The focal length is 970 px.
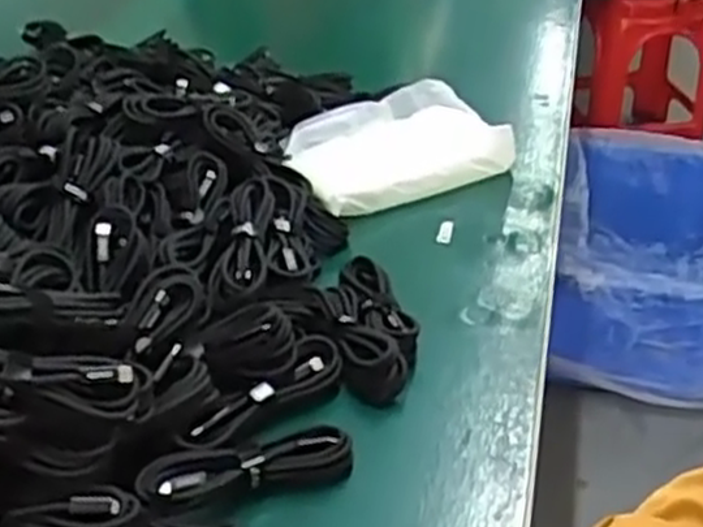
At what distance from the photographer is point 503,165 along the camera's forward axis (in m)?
0.813

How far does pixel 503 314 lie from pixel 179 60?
0.400m

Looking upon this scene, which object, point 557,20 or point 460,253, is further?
point 557,20

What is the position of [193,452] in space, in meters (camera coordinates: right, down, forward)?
(-0.084, 0.101, 0.541)

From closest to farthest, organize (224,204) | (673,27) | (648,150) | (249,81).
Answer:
(224,204)
(249,81)
(648,150)
(673,27)

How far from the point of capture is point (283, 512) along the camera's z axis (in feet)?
1.719

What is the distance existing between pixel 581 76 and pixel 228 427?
6.711 ft

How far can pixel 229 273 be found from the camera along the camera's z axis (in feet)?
2.018

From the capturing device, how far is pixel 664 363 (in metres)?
1.596

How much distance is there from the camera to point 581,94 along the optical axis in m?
2.498

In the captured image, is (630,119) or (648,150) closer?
(648,150)

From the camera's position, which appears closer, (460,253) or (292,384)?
(292,384)

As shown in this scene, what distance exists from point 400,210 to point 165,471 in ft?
1.043

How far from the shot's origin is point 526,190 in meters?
0.799

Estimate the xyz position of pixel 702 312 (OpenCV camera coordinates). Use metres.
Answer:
(0.570, 0.082, 1.537)

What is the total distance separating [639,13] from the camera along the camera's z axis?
208.9 cm

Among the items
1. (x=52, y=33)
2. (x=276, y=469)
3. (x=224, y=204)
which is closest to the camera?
(x=276, y=469)

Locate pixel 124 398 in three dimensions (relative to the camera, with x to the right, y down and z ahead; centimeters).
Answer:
(-11.1, 6.7, 50.2)

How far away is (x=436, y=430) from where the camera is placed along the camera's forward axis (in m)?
0.578

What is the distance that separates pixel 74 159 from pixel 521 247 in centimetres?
31.9

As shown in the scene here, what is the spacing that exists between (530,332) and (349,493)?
0.182 metres

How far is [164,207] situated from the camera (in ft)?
2.278

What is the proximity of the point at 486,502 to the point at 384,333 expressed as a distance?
0.420 ft
